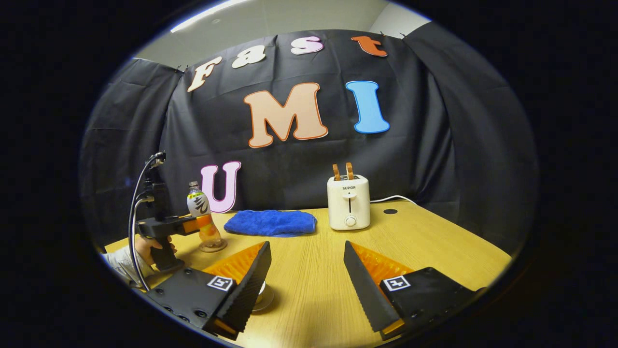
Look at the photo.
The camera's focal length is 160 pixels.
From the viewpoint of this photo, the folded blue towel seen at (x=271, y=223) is 51 centimeters away.
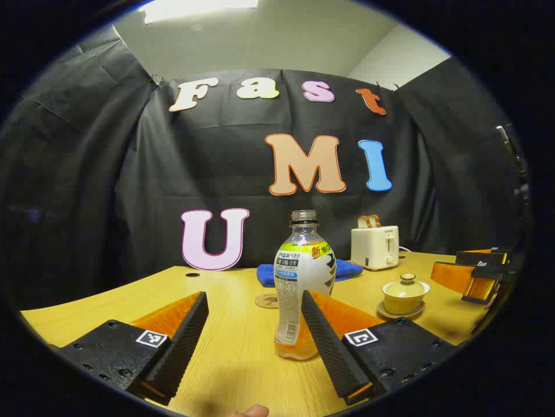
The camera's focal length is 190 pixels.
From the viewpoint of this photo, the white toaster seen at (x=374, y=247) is 50 centimeters away.
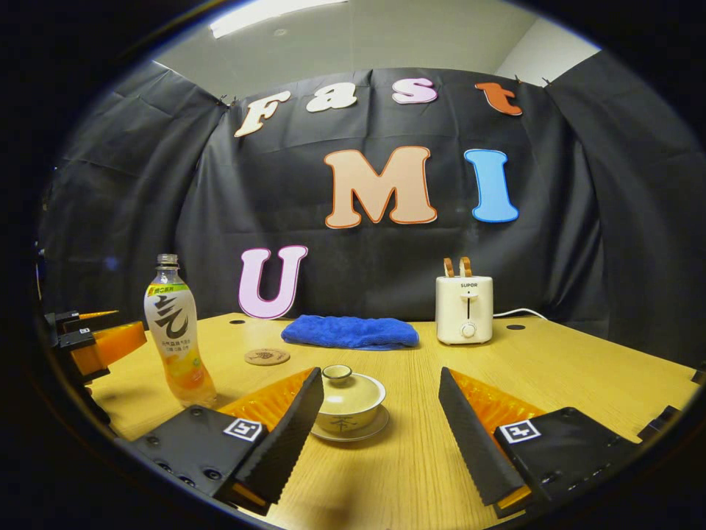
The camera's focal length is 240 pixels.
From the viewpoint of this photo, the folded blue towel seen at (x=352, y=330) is 56 centimeters away.
